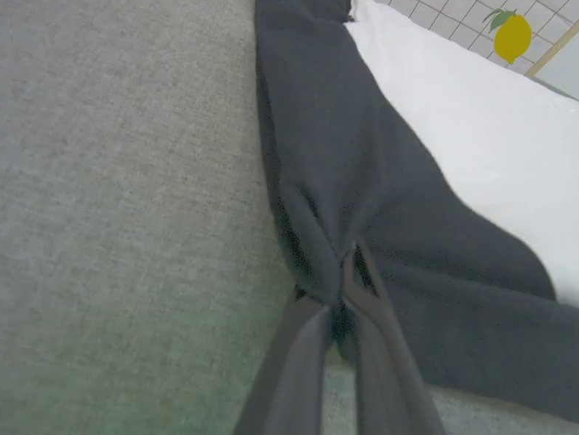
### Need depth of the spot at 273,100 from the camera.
The camera sees the spot at 273,100 at a depth of 6.2 inches.

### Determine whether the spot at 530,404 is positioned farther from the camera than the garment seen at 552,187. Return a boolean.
False

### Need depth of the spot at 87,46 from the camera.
The estimated depth of the spot at 87,46 from the camera is 6.3 inches.

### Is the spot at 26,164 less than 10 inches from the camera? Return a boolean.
True

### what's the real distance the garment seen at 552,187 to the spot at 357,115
The distance from the garment seen at 552,187 to the spot at 357,115 is 5.1 inches.

